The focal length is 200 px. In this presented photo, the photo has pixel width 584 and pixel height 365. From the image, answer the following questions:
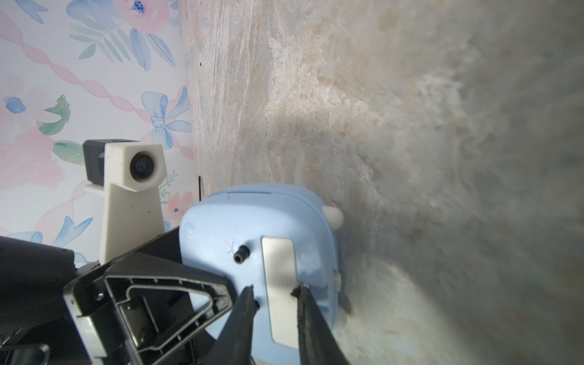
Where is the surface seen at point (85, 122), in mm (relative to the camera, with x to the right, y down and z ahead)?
(-456, -132, 480)

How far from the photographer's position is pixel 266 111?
0.18m

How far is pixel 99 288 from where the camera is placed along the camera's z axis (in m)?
0.13

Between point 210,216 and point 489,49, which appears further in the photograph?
point 210,216

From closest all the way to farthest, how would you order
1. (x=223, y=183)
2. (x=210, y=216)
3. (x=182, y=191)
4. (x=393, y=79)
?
(x=393, y=79) → (x=210, y=216) → (x=223, y=183) → (x=182, y=191)

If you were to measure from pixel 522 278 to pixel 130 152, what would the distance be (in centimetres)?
19.8

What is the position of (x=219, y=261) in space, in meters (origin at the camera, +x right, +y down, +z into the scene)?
(-0.033, 0.040, 0.112)

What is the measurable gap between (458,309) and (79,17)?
740 mm

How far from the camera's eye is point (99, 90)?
0.48 metres

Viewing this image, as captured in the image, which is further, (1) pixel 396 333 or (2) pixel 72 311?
(2) pixel 72 311

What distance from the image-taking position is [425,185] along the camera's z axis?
80mm

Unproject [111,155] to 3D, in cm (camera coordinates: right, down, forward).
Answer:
(-11.2, -1.7, 13.7)

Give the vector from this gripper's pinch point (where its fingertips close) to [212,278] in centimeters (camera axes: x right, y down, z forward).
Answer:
(-3.8, -0.1, 1.8)

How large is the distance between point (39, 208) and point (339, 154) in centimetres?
67.6

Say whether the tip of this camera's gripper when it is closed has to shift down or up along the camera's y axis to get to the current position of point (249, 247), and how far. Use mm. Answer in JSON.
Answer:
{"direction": "up", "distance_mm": 20}

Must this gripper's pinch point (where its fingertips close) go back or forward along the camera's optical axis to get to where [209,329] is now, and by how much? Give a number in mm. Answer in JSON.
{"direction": "forward", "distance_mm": 31}

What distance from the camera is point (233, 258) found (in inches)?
3.92

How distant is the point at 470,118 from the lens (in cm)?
6.7

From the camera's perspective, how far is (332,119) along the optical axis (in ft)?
0.39

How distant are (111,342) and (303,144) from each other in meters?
0.17

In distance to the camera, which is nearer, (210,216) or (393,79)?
(393,79)

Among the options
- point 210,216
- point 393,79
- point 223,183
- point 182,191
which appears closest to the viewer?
point 393,79

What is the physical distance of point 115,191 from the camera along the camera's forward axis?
0.474ft

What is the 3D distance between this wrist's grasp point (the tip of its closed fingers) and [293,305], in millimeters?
9

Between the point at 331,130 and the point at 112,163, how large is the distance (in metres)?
0.14

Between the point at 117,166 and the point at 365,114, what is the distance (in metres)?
0.16

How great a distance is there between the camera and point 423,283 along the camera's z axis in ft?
0.28
